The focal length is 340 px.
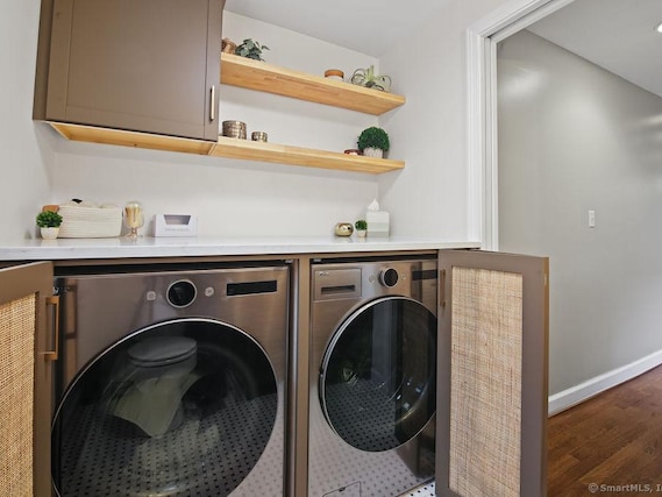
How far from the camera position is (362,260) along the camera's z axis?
51.5 inches

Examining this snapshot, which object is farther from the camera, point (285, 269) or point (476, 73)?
point (476, 73)

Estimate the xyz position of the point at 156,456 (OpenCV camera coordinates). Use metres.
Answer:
(-0.50, 0.60, 0.99)

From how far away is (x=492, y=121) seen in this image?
5.15 feet

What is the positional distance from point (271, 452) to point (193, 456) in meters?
0.24

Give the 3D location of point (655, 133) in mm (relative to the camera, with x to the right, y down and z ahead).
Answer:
(2556, -906, 2634)

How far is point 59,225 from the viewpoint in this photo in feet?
4.03

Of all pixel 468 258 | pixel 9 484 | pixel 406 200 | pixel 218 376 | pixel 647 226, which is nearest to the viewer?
pixel 9 484

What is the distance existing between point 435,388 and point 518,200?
1127mm

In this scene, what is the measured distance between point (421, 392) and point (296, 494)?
0.59 meters

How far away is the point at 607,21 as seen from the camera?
5.93ft

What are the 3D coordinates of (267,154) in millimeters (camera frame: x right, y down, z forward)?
(-316, -467, 1704)

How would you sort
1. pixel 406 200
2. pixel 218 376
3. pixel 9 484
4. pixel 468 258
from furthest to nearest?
pixel 406 200 → pixel 468 258 → pixel 218 376 → pixel 9 484

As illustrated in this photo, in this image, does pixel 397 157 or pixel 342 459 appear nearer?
pixel 342 459

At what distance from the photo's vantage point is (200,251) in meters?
0.98

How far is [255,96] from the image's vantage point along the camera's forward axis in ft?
6.15

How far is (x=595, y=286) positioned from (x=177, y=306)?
250 centimetres

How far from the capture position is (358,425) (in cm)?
127

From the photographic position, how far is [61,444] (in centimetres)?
88

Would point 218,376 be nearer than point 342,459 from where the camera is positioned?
Yes

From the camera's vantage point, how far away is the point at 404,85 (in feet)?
6.56

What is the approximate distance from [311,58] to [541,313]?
1.82 meters

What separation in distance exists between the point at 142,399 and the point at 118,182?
106 centimetres
